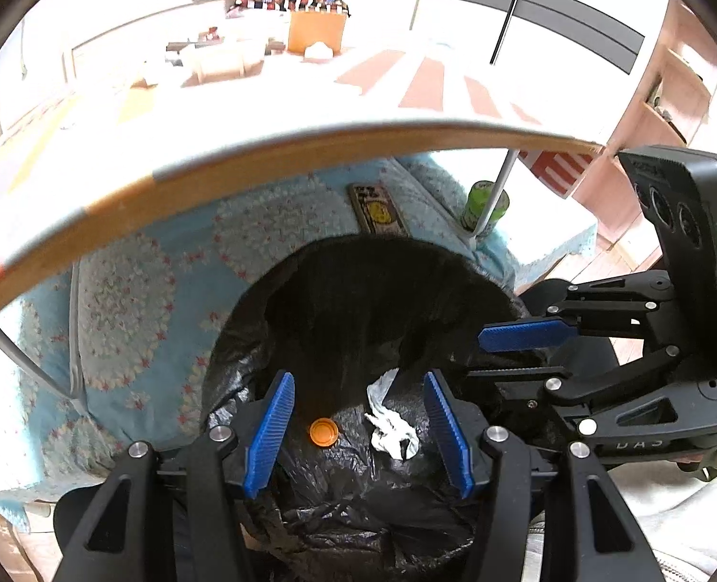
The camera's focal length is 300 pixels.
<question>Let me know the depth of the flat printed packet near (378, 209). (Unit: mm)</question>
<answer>about 470 mm</answer>
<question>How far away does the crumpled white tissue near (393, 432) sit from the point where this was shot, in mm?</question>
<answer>about 273 mm</answer>
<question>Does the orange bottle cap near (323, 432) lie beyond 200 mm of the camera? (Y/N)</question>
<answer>Y</answer>
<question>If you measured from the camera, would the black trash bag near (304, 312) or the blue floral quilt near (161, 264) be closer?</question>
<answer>the black trash bag</answer>
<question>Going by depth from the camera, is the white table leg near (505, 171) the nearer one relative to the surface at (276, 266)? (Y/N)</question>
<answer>N</answer>
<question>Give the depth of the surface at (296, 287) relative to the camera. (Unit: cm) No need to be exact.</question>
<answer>about 20 cm</answer>
